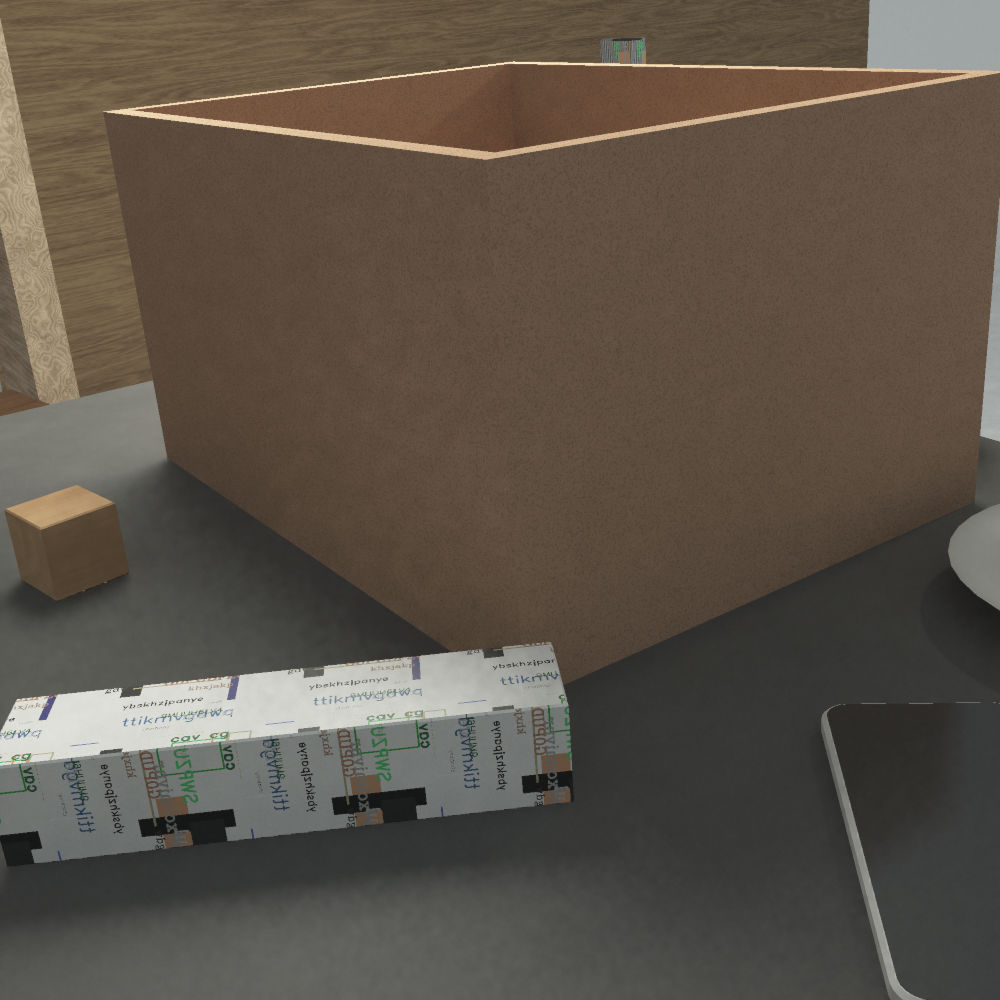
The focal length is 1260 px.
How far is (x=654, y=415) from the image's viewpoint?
519mm

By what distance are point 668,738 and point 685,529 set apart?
10.1 cm

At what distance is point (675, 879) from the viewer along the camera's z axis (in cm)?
41.5

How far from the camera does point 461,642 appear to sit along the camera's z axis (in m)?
0.56

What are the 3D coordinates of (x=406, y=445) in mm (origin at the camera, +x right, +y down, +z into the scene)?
(-41, -24, 545)

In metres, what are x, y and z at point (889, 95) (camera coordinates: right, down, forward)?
(0.169, -0.176, 0.547)

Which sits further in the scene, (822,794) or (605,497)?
(605,497)

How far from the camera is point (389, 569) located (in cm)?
59.5

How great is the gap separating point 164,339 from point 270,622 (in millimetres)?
246

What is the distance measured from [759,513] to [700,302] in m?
0.11

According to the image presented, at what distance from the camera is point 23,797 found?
1.426 ft

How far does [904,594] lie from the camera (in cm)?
58.5

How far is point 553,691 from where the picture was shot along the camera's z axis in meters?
0.45

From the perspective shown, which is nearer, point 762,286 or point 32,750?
point 32,750

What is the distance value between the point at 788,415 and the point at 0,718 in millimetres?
370

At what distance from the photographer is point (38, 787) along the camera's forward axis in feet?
1.42

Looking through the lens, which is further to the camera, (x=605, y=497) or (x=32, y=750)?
(x=605, y=497)
